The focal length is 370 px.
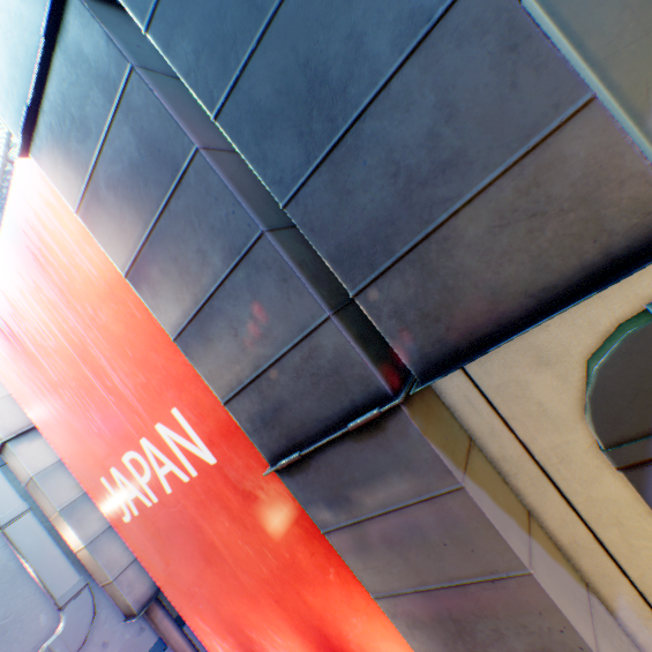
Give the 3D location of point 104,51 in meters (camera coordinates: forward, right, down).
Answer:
(1.82, -1.08, -1.33)

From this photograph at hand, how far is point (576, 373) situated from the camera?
178 cm

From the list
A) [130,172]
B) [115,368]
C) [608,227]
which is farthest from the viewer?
[115,368]

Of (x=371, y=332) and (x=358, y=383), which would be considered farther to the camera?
(x=371, y=332)

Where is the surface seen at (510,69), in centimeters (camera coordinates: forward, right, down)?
(118, 56, -78)

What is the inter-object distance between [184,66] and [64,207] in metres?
1.67

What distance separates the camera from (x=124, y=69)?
5.91ft

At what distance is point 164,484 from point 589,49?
3.94m

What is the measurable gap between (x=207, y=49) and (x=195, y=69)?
0.10 m

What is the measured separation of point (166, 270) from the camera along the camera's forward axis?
2.10 metres

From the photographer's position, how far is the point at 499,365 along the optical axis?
6.30ft

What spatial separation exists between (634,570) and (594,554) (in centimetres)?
18

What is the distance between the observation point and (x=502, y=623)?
1844 mm

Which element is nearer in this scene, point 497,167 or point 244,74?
point 497,167

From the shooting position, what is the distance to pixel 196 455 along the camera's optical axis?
116 inches

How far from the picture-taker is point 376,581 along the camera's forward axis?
215 cm

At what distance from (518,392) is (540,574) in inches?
33.5

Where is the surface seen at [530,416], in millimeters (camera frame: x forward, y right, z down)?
(1930, 1058, 472)

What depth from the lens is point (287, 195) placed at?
5.35ft

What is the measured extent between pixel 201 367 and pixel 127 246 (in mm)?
840

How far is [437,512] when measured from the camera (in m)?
1.81

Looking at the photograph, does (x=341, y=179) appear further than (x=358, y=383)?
No

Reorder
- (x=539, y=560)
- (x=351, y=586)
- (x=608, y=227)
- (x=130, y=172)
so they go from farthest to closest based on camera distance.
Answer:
(x=351, y=586)
(x=130, y=172)
(x=539, y=560)
(x=608, y=227)
